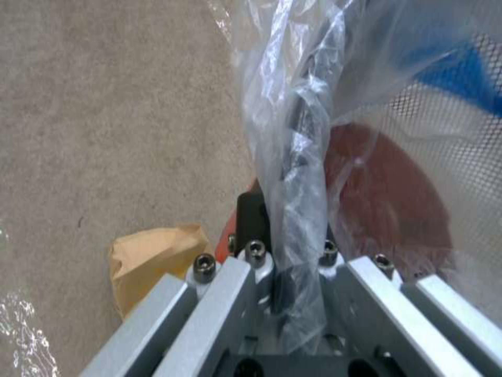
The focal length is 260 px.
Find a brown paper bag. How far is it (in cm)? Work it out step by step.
Pixel: (144, 255)
Endpoints: (112, 284), (199, 225)
Apparent span = √((199 − 112)² + (284 − 225)²) = 105 px
Actual span ≈ 15.9 cm
Depth = focal length × actual span / apparent span = 260 × 15.9 / 105 = 39.4 cm
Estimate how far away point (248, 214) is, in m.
0.11
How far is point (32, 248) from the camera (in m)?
0.39
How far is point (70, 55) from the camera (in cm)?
50.1
